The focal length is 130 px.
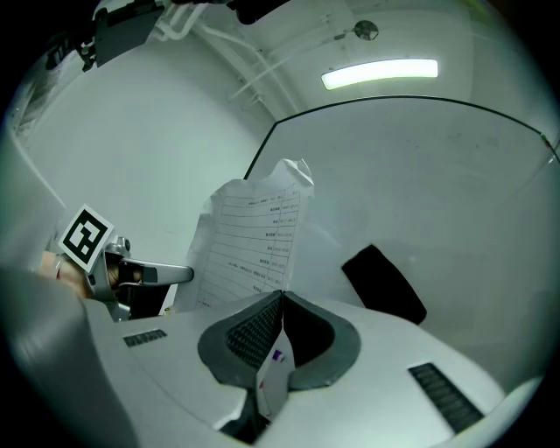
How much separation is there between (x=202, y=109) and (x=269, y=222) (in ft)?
7.559

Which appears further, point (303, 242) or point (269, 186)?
point (303, 242)

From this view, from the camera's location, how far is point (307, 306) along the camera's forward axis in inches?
2.88

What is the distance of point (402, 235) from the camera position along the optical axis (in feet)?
0.412

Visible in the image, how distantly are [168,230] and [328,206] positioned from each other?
1.667 metres

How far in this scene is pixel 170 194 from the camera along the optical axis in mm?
1223

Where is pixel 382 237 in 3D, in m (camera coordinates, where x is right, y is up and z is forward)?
(0.126, -0.019, 0.139)

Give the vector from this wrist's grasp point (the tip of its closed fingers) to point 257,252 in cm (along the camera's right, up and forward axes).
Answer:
(-1.9, 1.9, 4.0)

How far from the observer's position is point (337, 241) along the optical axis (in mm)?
171

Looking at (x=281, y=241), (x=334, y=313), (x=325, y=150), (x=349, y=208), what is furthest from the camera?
(x=325, y=150)

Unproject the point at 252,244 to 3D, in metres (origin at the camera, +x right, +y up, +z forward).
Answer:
(-0.033, -0.026, 0.152)

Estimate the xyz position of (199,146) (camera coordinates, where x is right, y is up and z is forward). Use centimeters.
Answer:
(-104.5, 97.7, 141.9)

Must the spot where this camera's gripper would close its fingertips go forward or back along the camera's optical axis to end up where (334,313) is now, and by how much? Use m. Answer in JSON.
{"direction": "back", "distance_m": 0.044}

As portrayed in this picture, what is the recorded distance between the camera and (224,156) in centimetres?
164.4

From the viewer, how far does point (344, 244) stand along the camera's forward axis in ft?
0.539

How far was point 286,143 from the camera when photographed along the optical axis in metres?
0.345

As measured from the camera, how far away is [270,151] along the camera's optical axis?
0.379 m

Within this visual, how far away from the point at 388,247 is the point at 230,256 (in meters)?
0.195

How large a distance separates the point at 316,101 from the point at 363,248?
2.637m

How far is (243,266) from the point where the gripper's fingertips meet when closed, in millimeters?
57

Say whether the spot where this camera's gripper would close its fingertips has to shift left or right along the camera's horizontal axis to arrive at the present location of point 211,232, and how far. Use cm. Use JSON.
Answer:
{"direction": "left", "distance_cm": 10.1}

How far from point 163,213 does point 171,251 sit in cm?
44.0

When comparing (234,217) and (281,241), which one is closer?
(281,241)

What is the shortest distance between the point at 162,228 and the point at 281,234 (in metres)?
1.657

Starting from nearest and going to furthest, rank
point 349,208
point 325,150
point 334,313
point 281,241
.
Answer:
1. point 334,313
2. point 281,241
3. point 349,208
4. point 325,150

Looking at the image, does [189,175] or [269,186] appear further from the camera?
[189,175]

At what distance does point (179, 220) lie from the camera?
1.297m
